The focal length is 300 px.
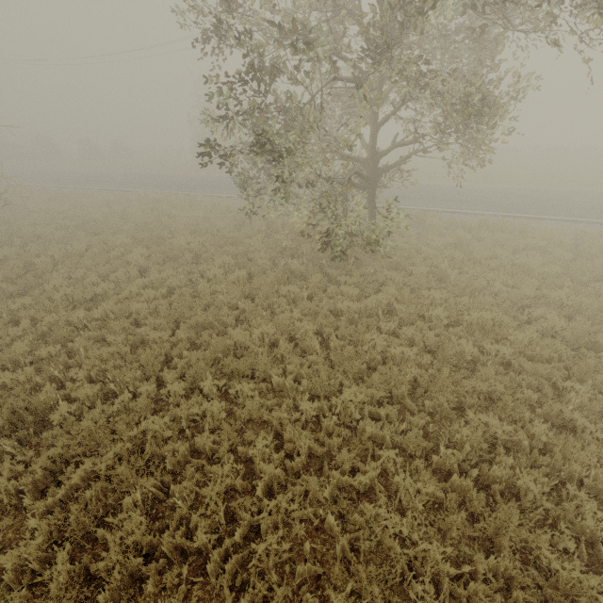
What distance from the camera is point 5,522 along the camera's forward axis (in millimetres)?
4230

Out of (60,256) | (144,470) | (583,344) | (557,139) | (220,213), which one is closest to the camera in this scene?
(144,470)

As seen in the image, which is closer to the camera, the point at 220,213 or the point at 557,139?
the point at 220,213

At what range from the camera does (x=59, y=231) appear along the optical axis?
1528 cm

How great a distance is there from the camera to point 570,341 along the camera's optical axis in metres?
6.99

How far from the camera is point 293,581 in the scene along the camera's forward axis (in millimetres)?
3654

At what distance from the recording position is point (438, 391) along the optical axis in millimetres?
5668

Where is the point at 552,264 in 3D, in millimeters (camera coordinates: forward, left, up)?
(9797, -8159, 1209)

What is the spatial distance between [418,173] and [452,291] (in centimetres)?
2086

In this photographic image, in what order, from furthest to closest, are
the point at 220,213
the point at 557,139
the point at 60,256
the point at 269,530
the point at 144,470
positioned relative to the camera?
the point at 557,139 > the point at 220,213 > the point at 60,256 > the point at 144,470 > the point at 269,530

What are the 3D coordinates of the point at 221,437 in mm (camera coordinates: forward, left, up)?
(4836, 1277, -2184)

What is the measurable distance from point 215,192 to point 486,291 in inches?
727

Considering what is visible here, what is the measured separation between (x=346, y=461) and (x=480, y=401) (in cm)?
263

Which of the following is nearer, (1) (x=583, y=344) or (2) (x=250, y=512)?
(2) (x=250, y=512)

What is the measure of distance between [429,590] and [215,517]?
270 cm

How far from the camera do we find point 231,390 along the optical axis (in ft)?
18.7

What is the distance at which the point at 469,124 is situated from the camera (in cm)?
852

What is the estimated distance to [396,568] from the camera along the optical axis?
3.39 m

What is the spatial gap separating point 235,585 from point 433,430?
3.74 metres

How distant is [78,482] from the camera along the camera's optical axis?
451 cm

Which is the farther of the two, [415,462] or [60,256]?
[60,256]

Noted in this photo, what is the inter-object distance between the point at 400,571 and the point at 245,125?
9265mm
